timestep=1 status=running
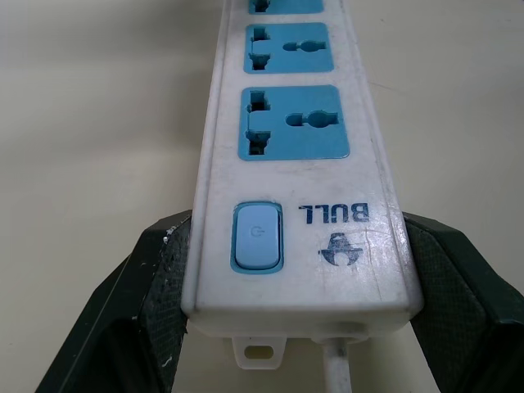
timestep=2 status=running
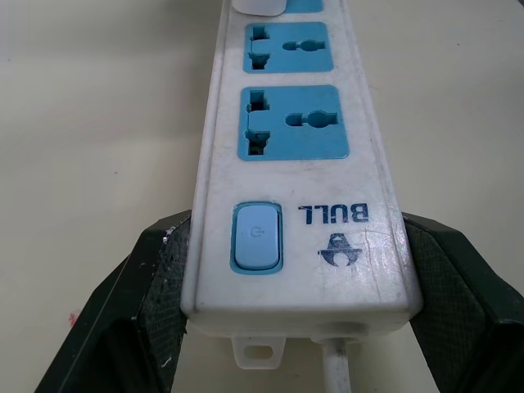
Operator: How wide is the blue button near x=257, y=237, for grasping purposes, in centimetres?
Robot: 1.1 cm.
